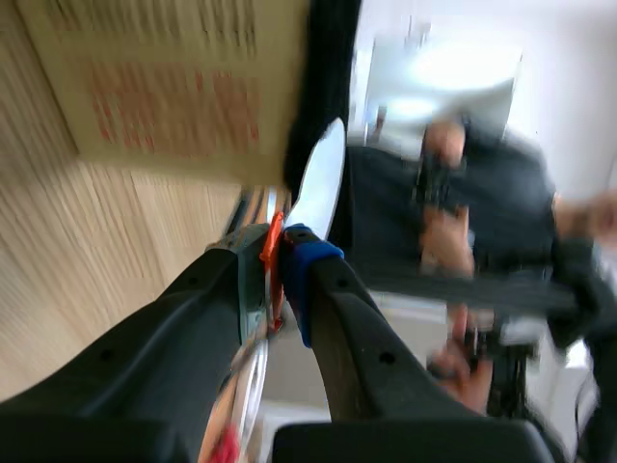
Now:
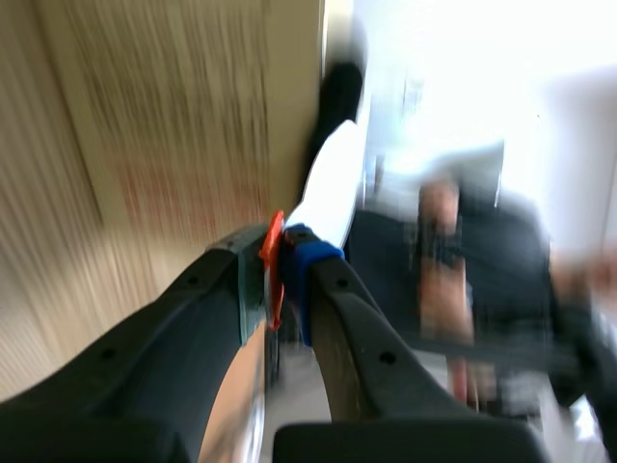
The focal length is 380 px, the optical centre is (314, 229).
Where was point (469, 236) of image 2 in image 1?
[473, 181]
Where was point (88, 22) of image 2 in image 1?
out of view
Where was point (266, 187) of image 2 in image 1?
[254, 85]
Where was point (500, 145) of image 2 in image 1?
[510, 82]
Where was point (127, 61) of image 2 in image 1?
out of view
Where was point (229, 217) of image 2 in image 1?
[213, 126]
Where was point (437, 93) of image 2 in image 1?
[444, 29]
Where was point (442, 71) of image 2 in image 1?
[451, 4]
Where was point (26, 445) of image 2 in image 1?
on the gripper
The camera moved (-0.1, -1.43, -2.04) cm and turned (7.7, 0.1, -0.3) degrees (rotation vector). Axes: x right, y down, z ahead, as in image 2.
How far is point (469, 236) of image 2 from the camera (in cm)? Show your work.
Match in image 1: (473, 181)
Lens distortion: small
Without the rotation = (473, 181) rotated by (-7.7, -0.1, 0.3) degrees = (471, 233)
Parallax in y = 233 − 236 = -3 px, too small to triangulate
Depth ≈ 103.8 cm
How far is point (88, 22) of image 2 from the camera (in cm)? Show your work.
Match in image 1: out of view, so can't triangulate
Depth ≈ 13.1 cm
